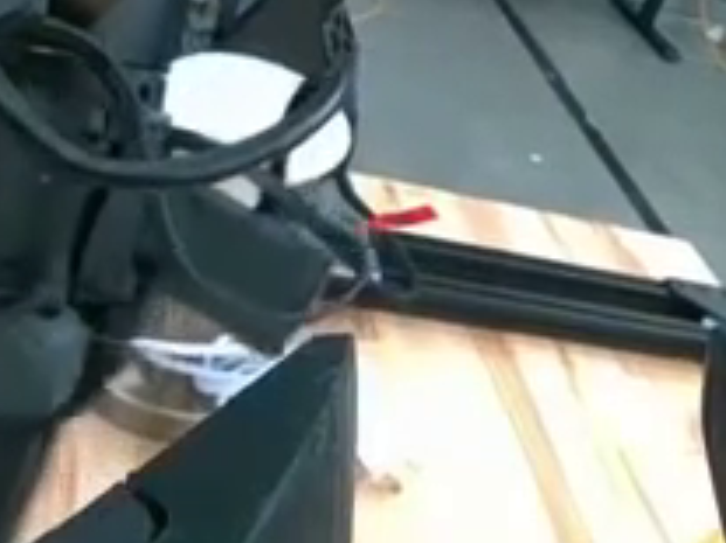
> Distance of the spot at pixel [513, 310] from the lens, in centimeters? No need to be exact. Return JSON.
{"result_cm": 76}
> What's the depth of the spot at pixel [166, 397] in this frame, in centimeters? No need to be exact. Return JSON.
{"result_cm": 57}
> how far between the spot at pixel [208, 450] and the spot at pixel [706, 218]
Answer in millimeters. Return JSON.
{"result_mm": 3344}
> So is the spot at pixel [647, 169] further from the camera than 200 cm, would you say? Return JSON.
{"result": true}
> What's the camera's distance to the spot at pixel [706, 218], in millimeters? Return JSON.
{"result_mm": 3265}
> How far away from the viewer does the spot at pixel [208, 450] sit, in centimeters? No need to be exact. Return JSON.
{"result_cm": 8}
